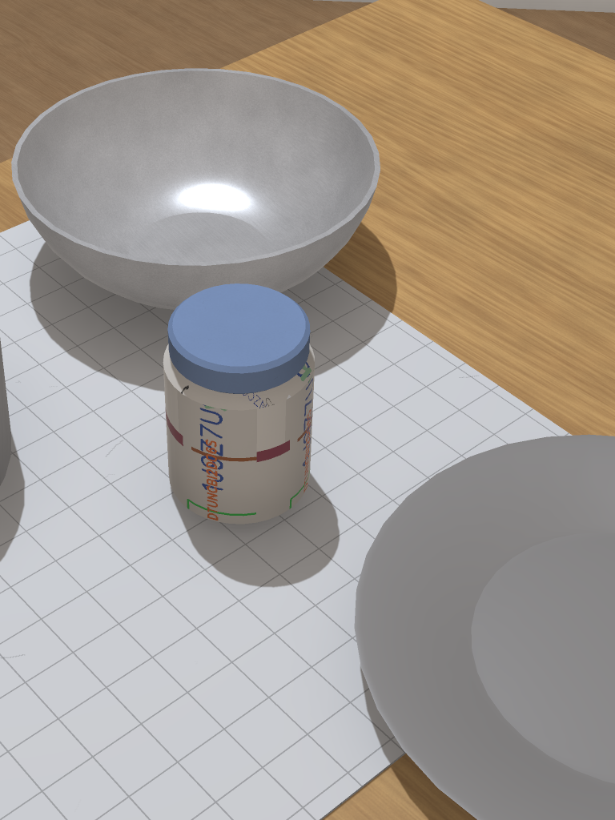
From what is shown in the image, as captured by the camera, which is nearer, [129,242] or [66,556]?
[66,556]

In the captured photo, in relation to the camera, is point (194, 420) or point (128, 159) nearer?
point (194, 420)

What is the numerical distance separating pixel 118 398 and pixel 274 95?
0.225m

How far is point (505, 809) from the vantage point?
51.0cm

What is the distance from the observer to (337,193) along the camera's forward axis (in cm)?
78.4

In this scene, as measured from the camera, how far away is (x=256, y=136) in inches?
32.34

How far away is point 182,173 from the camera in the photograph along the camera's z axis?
0.823 meters

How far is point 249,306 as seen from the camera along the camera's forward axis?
1.968ft

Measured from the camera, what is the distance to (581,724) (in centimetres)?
55.3

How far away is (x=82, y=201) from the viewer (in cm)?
78.8

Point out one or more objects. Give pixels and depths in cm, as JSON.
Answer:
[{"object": "jar", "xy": [239, 403], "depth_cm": 58.0}]

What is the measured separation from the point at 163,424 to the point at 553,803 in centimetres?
27.0

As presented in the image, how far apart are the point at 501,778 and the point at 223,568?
0.158 metres

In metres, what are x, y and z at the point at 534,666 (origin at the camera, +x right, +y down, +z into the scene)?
(0.094, 0.106, 0.574)

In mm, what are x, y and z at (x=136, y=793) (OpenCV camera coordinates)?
(-65, 146, 528)

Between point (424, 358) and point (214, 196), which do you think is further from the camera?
point (214, 196)

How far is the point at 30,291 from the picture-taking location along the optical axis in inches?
29.87

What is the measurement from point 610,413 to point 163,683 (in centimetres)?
27.4
